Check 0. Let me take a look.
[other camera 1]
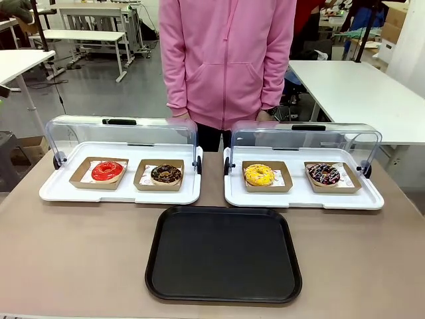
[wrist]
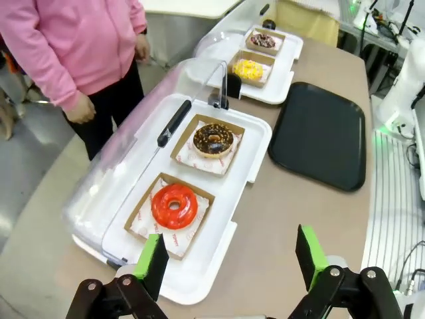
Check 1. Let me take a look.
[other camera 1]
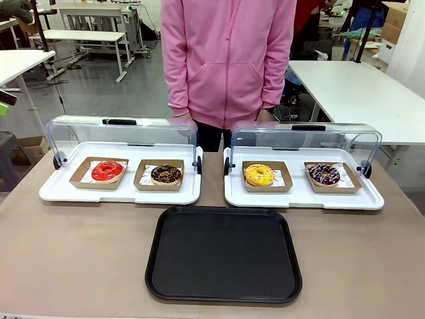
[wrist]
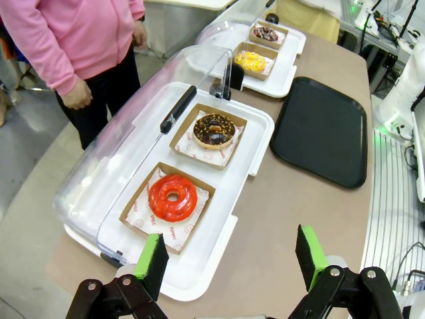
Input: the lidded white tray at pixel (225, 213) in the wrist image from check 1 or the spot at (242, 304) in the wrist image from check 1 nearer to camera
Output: spot at (242, 304) in the wrist image from check 1
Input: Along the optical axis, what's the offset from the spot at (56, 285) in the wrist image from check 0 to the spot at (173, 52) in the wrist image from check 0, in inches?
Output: 35.6
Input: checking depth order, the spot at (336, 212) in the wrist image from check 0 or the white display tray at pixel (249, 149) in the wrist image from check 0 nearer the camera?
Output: spot at (336, 212) in the wrist image from check 0
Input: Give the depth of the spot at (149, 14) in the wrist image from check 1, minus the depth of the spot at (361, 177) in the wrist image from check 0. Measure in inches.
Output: 47.2
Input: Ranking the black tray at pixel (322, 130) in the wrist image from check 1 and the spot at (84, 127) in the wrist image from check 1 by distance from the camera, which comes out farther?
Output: spot at (84, 127) in the wrist image from check 1
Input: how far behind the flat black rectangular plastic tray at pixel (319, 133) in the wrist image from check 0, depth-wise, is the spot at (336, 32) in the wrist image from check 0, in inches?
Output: 30.9
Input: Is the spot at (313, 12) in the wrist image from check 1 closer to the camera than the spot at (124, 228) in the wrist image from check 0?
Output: No.
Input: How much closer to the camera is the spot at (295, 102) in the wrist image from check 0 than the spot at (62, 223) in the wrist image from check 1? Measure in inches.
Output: 24.2
